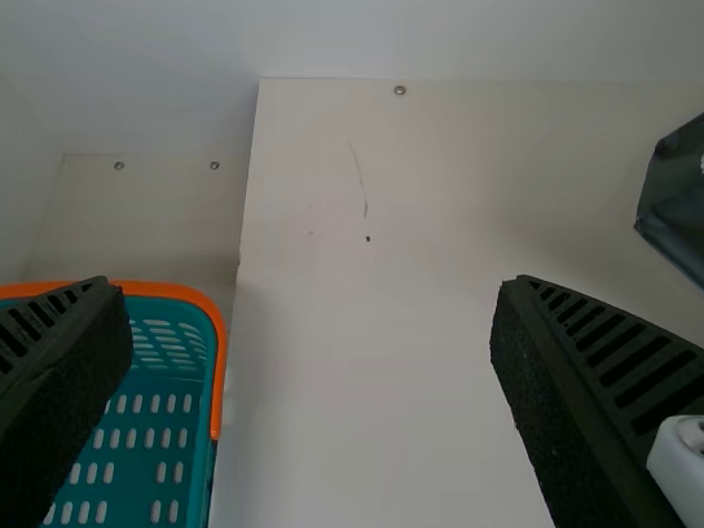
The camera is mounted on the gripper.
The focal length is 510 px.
Query: Measure how much further back the cream table @ 360,370 is relative to pixel 21,334.
Result: 36.0 centimetres.
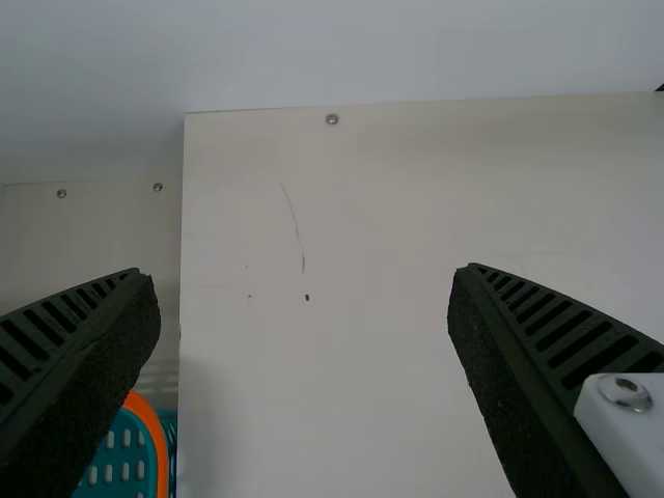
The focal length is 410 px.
Query: Measure how much further back pixel 578,178 is relative to the teal perforated basket @ 126,457.
Result: 10.0 centimetres.
